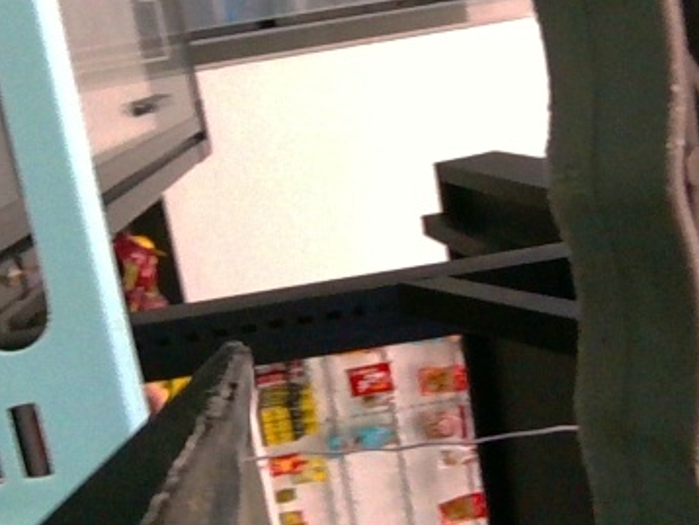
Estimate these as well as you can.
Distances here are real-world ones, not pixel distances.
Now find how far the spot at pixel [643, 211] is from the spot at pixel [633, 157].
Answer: 0.5 cm
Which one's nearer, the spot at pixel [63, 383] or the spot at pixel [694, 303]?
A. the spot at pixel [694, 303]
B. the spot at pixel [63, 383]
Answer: A
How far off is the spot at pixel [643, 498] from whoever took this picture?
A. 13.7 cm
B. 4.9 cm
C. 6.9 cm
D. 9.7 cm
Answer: C
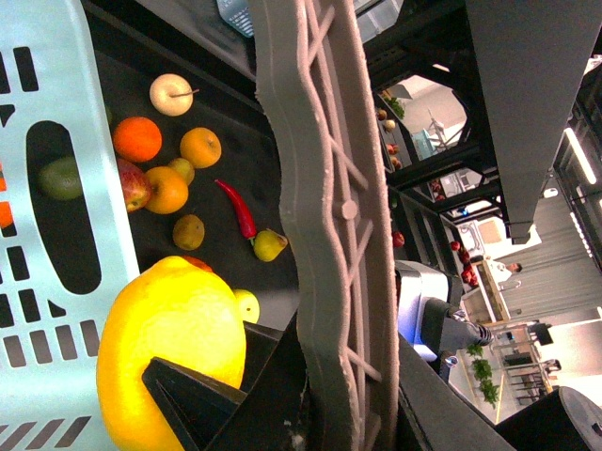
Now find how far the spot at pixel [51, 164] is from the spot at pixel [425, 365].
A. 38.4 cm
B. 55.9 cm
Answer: B
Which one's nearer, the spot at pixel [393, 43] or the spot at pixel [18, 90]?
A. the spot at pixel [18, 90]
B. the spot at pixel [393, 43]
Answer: A
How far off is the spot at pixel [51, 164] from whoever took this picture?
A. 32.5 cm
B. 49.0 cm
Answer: B
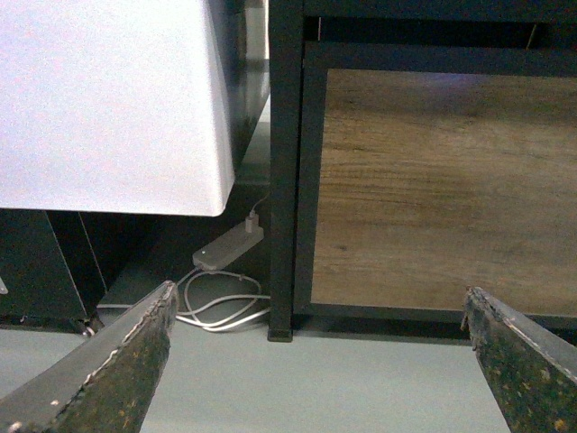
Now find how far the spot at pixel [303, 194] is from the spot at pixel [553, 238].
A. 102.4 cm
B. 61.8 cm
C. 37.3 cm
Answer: C
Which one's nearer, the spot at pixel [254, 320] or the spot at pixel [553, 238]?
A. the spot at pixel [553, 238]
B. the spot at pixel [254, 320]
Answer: A
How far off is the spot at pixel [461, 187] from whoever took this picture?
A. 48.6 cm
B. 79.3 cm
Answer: A
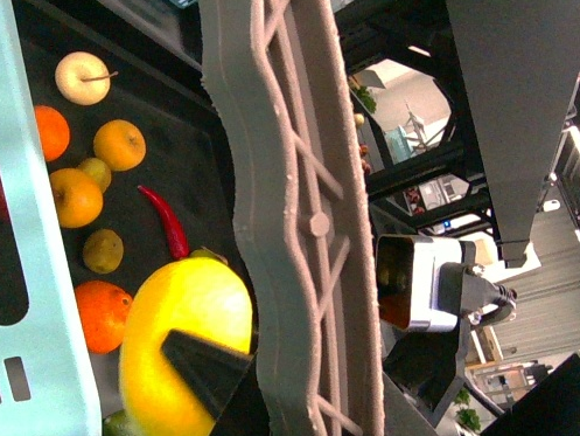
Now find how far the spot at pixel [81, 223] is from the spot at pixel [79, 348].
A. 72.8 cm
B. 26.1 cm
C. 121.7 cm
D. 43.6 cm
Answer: D
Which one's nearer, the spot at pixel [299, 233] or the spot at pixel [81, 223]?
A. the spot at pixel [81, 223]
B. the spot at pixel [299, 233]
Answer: B
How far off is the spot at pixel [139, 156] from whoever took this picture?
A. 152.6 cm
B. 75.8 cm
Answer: B
